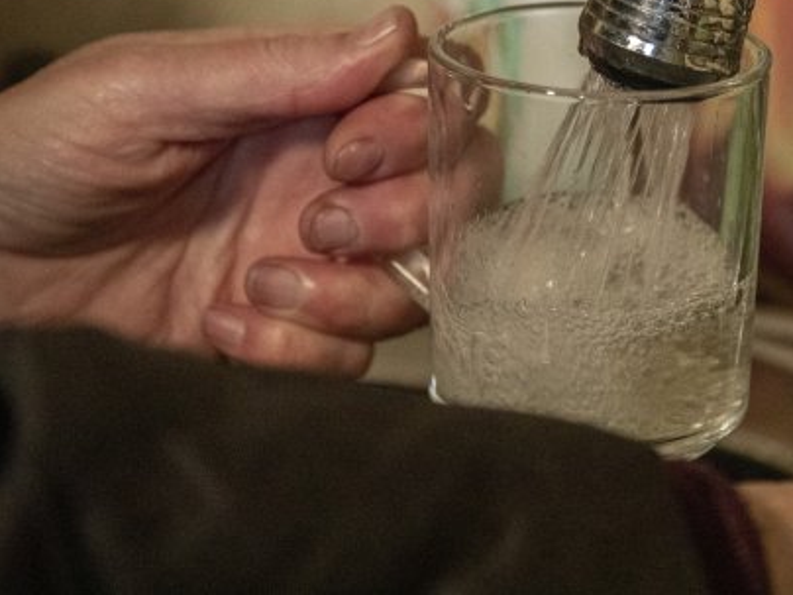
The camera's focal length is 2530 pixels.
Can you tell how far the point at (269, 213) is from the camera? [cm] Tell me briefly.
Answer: 75.2 cm.
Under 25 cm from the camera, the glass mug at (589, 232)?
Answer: No
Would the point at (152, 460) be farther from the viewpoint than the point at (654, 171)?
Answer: No
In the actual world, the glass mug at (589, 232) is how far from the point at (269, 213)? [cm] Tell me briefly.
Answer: ~18.6 cm
